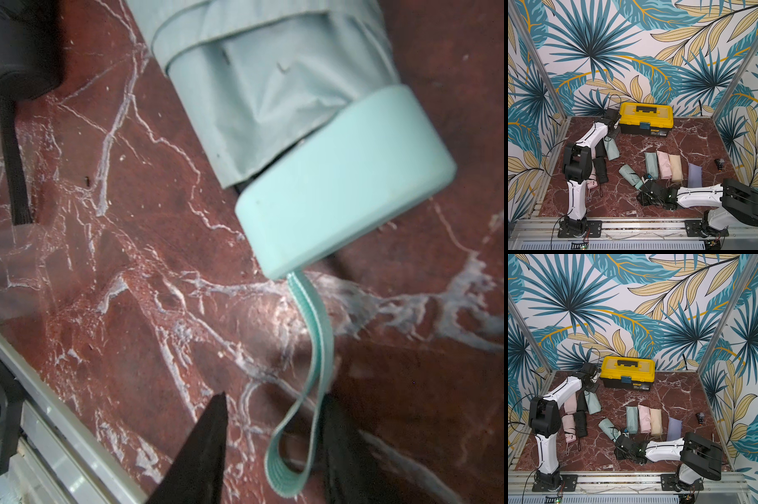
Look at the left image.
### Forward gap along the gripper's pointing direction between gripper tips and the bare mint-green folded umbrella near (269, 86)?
1.7 cm in the pointing direction.

